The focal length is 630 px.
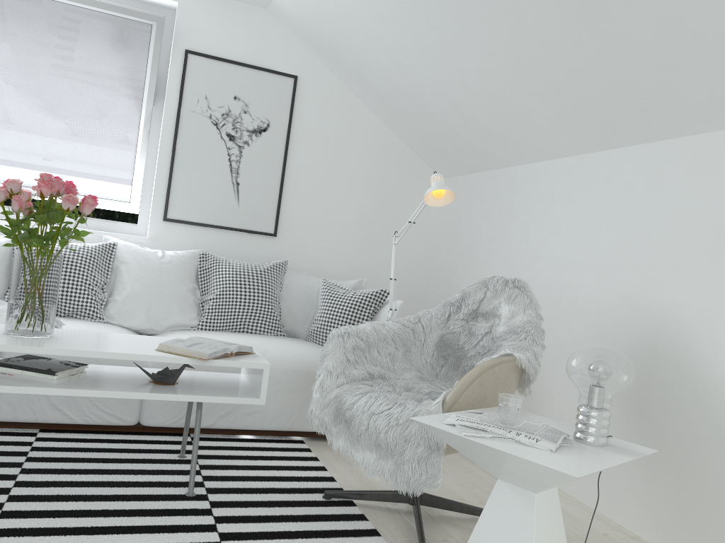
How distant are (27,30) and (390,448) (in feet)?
10.5

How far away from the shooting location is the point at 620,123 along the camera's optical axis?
2.74 metres

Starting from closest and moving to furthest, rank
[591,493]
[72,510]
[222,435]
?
[72,510] < [591,493] < [222,435]

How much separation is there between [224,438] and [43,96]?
239 cm

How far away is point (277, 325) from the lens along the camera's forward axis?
3.59 meters

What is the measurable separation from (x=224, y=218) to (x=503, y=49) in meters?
2.04

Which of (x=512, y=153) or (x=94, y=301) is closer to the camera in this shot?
(x=94, y=301)

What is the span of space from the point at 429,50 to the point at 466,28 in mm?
380

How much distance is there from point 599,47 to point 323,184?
2.19m

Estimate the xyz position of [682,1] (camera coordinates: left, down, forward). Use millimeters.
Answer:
(-1034, -874, 2026)

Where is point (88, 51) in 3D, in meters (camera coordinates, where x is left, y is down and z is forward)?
(1.63, -1.32, 3.75)

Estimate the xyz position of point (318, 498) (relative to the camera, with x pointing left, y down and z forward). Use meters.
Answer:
(0.17, 0.89, 2.46)

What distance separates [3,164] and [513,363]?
3.48 metres

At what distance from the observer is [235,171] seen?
4.04 m

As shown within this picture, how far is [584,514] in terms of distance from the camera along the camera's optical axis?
2684 millimetres

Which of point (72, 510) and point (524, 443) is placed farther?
point (72, 510)

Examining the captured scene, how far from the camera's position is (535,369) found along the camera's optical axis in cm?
230

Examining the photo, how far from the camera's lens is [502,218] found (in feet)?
12.3

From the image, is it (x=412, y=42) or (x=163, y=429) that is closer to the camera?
(x=163, y=429)

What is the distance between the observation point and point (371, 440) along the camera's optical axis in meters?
2.19

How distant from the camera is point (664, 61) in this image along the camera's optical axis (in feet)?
7.49

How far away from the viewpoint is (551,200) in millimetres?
3317

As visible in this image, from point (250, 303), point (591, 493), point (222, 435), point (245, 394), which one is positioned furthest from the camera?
point (250, 303)
